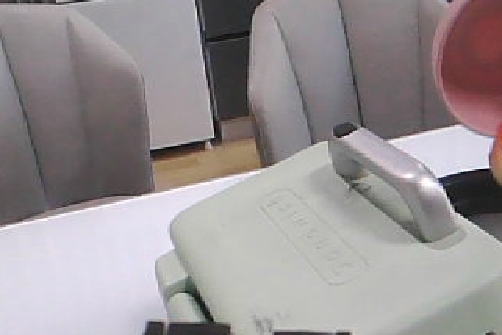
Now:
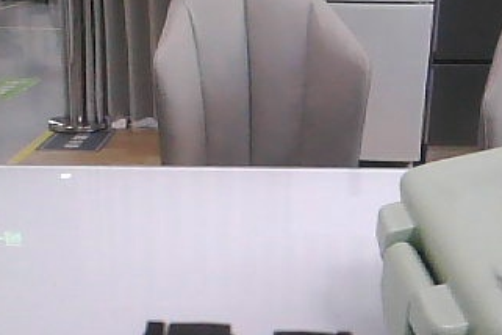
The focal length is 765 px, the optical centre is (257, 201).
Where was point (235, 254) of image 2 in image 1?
[32, 323]
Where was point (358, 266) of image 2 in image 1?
[154, 305]
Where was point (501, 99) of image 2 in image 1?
[264, 89]
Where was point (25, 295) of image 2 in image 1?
out of view
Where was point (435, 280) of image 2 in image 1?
hidden
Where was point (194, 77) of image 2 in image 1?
out of view
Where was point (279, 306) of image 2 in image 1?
out of view
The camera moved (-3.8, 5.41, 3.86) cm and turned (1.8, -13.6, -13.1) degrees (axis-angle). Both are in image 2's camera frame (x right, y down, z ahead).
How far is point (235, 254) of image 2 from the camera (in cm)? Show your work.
Same point in image 1: (32, 323)
Lens distortion: small
With the camera's turn undone = (32, 323) rotated by (-1.8, 13.6, 13.1) degrees = (194, 310)
Disparity in y = 310 - 254 = 56 px
Pixels from centre = 310 - 201 = 109 px
Depth = (focal length × move down - pixels from centre × move ahead) / disparity = (765 × 5.41 - 109 × 3.86) / 56 = (4138.65 - 420.74) / 56 = 3717.91 / 56 = 66.4 cm
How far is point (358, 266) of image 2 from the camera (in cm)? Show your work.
Same point in image 1: (154, 305)
Lens distortion: small
With the camera's turn undone = (154, 305) rotated by (-1.8, 13.6, 13.1) degrees = (311, 323)
Disparity in y = 323 - 266 = 57 px
Pixels from centre = 323 - 201 = 122 px
Depth = (focal length × move down - pixels from centre × move ahead) / disparity = (765 × 5.41 - 122 × 3.86) / 57 = (4138.65 - 470.92) / 57 = 3667.73 / 57 = 64.3 cm
